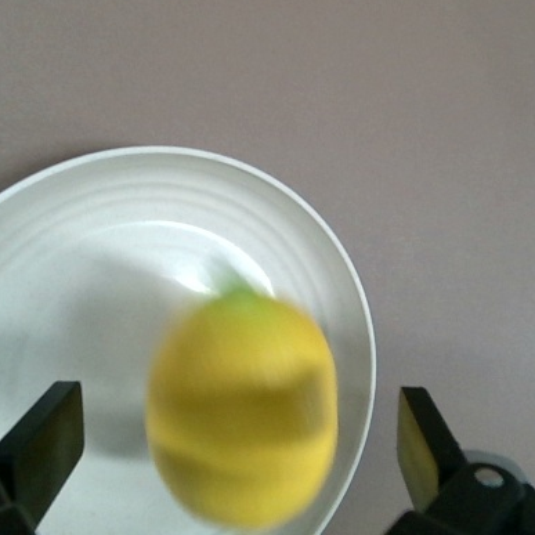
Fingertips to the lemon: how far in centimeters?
Approx. 0.6 cm
